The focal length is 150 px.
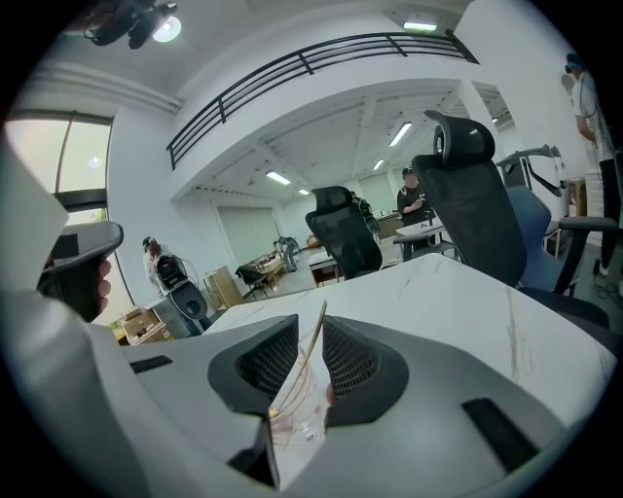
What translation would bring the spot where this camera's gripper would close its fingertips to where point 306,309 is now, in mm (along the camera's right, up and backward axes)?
(-7, -101, -230)

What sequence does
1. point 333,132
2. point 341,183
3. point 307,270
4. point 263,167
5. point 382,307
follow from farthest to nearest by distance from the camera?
1. point 341,183
2. point 307,270
3. point 263,167
4. point 333,132
5. point 382,307

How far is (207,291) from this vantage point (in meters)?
2.33

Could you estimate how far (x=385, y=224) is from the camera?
12.332ft

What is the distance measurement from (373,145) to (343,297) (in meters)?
4.47

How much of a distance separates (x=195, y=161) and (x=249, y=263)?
9.151ft

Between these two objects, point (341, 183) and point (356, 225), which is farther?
point (341, 183)

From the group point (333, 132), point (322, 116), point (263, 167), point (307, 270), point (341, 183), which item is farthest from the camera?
point (341, 183)

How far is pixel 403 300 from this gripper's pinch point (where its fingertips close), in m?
0.24

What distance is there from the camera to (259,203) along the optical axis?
5.06 metres

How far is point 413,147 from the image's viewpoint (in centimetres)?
385.2

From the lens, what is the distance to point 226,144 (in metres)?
1.61

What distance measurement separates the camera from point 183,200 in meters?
2.33

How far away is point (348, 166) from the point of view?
15.050 feet

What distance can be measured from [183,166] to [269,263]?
3.27m

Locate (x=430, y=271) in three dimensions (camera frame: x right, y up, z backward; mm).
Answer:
(275, -61, -284)

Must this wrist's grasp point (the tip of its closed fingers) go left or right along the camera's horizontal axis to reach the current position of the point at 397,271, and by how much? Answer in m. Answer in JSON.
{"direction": "right", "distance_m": 0.225}

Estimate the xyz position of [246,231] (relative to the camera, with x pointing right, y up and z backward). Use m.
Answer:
(-1.968, 0.418, -4.198)

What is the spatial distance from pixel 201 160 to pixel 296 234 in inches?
161.33

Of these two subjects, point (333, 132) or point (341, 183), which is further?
point (341, 183)

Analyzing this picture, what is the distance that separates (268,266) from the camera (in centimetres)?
385.4

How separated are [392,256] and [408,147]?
394.5cm

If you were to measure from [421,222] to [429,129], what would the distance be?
349.2 cm

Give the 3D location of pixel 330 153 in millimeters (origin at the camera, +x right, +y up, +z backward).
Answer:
(458, 2315, -3296)

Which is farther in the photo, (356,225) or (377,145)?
(377,145)

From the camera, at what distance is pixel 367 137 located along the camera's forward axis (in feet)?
8.98

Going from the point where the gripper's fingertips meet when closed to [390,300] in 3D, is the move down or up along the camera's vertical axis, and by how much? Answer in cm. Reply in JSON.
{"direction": "down", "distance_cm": 5.7}
